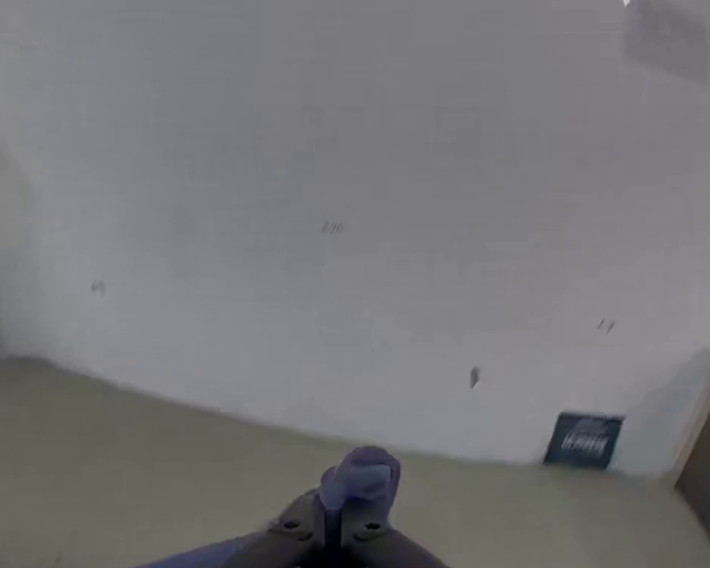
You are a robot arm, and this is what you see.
The range from the camera to the surface at 369,100 is 0.775 m.
The distance from the surface at 680,479 to the surface at 463,227 is 0.807 m.
The surface at 680,479 has a depth from the camera of 0.736 m.
Looking at the surface at 416,339 and the surface at 49,373, the one further back is the surface at 49,373.
The surface at 456,543 is at a depth of 0.624 m.
Relative to the camera, the surface at 463,227 sits at a depth of 0.809 m.
From the viewpoint of this photo, the surface at 654,180 is 0.713 m away.
